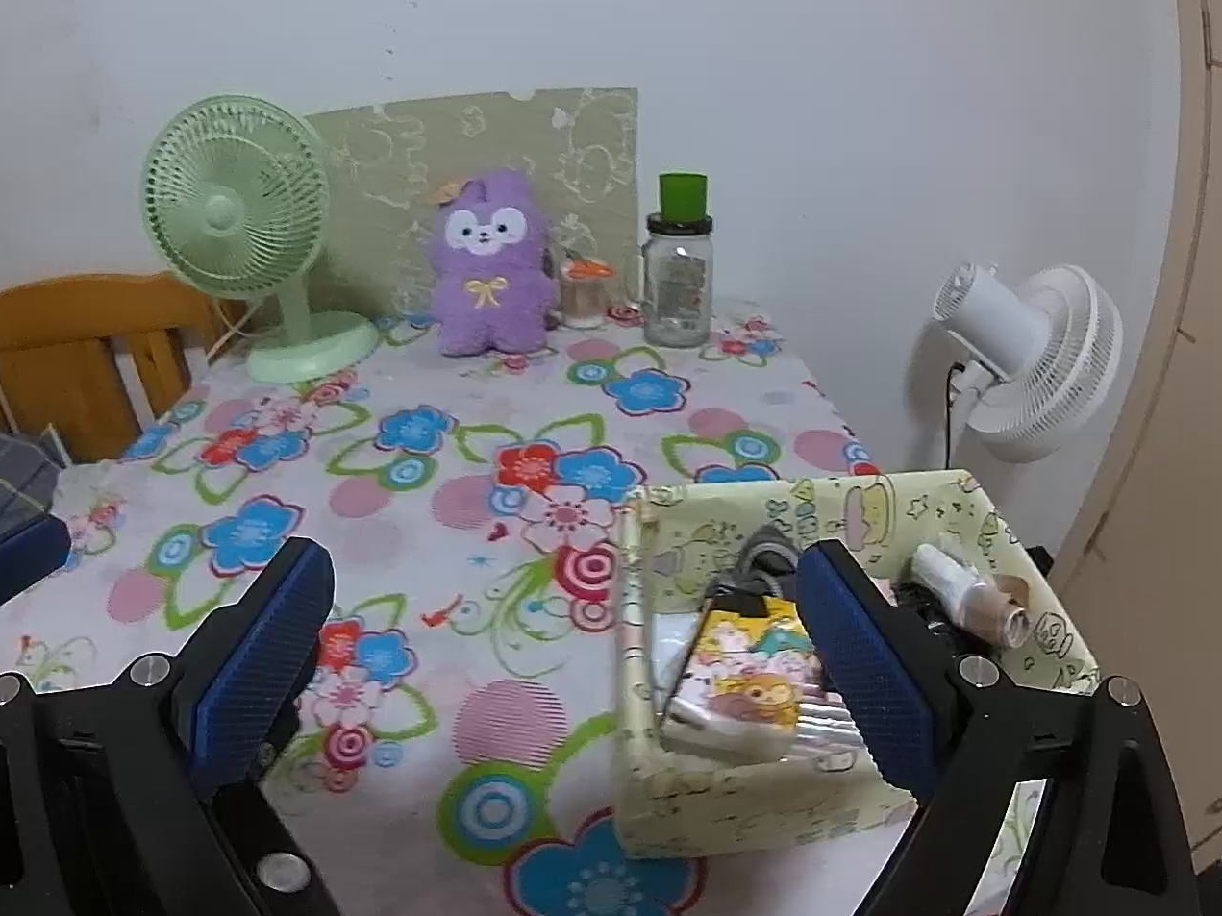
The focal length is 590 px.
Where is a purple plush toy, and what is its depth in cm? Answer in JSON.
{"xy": [495, 291], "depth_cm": 63.1}
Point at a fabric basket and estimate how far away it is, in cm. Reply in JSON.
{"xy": [676, 804], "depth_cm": 14.2}
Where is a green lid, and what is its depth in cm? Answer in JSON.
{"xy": [682, 191], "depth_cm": 58.1}
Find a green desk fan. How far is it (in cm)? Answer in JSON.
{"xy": [233, 187], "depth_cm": 47.8}
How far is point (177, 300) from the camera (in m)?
0.72
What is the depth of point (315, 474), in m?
0.46
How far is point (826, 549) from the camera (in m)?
0.10
